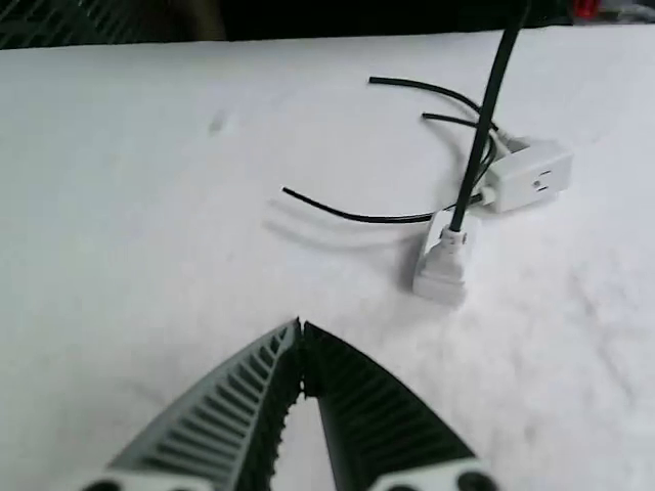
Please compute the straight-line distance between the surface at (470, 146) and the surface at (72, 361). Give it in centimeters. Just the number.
28.4
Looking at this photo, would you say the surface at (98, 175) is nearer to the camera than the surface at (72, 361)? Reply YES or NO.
NO
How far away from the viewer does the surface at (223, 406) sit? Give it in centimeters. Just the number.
9.3
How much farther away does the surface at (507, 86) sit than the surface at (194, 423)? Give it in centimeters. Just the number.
27.3
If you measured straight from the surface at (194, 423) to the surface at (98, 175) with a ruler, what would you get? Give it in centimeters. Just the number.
30.3
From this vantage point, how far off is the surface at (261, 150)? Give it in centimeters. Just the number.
34.3
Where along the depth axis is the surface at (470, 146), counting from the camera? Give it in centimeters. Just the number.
32.7
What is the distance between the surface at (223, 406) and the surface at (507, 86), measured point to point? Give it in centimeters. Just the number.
34.9
